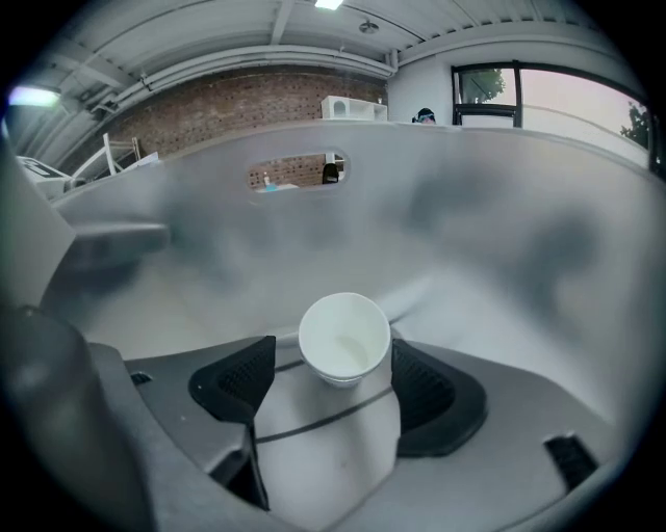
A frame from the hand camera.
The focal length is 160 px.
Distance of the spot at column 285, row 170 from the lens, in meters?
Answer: I'd estimate 2.045 meters.
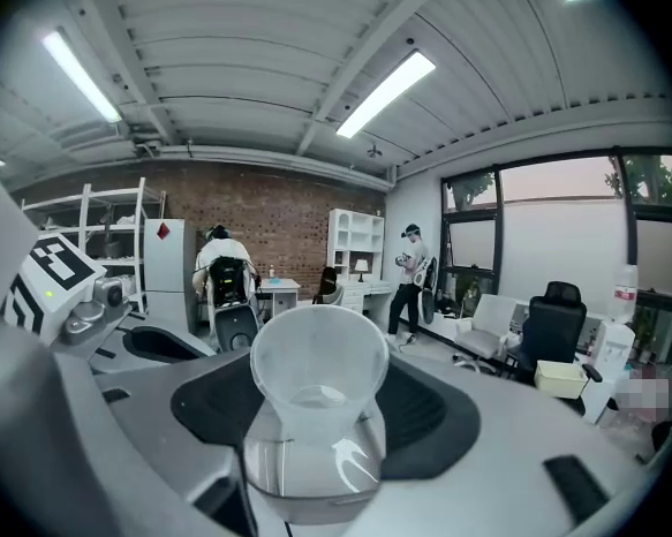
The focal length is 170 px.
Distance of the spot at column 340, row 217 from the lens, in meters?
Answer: I'd estimate 2.759 meters.
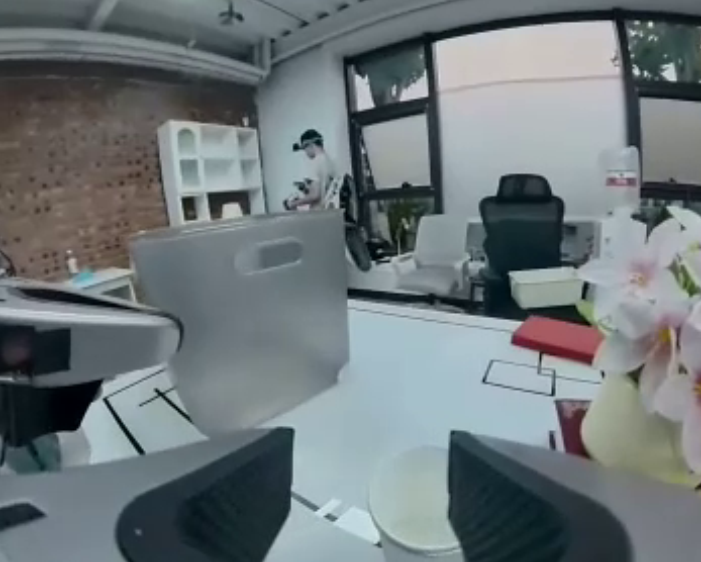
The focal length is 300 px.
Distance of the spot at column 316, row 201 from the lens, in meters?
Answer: I'd estimate 2.520 meters.
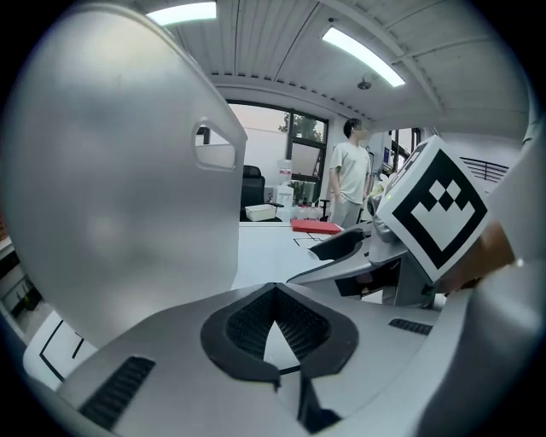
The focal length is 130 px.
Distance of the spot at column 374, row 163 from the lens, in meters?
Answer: I'd estimate 2.439 meters.
